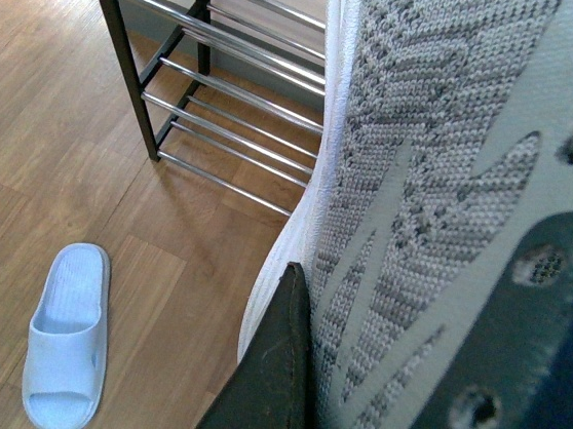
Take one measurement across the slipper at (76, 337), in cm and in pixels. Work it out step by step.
Real size: about 10.4 cm
Opposite edges: (28, 331), (106, 341)
Size in pixels = sqrt((106 - 28)^2 + (341 - 331)^2) = 79 px
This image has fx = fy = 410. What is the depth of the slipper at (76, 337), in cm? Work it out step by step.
Distance = focal length * real size / size in pixels = 410 * 10.4 / 79 = 54.0 cm
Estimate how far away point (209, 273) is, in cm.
65.5
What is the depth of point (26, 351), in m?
0.571
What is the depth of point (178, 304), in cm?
62.8
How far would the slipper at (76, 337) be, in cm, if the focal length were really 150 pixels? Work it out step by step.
Distance = focal length * real size / size in pixels = 150 * 10.4 / 79 = 19.7 cm
